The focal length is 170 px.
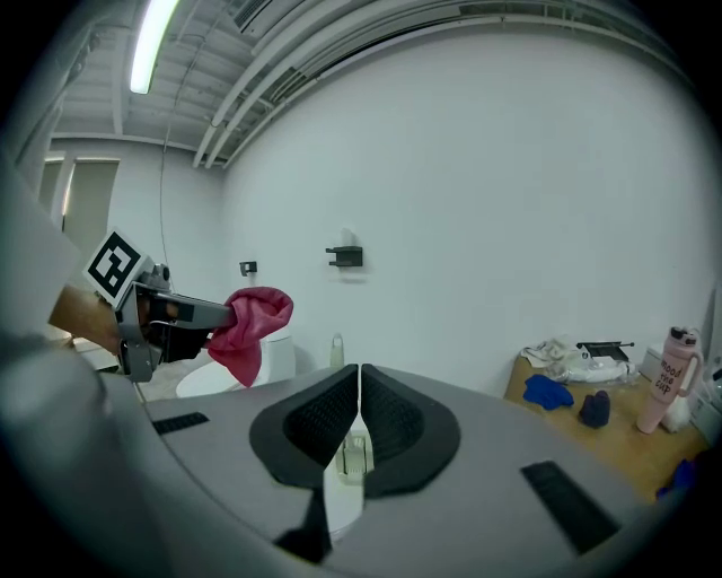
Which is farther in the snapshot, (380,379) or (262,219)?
(262,219)

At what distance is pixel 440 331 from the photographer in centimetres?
67.6

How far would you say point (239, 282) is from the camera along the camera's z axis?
155.4 cm

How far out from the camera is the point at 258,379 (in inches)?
30.99

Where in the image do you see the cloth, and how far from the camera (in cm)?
(249, 321), 18.0 cm

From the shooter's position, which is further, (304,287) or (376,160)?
(304,287)

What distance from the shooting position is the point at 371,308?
2.706ft

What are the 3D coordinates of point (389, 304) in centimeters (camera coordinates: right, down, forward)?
(11.6, 7.1, 77.6)

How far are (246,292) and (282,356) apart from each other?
862 millimetres

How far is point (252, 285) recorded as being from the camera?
1.40m

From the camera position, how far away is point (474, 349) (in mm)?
612

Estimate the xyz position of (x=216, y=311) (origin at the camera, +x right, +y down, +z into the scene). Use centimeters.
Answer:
(-17.6, 2.6, 16.4)

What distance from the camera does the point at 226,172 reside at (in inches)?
65.55

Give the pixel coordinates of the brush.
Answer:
[351,454]

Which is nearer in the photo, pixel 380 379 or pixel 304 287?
pixel 380 379

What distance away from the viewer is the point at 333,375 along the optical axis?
0.09m

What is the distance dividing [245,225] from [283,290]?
86.9cm

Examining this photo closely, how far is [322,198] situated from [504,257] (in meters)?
0.93

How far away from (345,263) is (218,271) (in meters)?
2.10
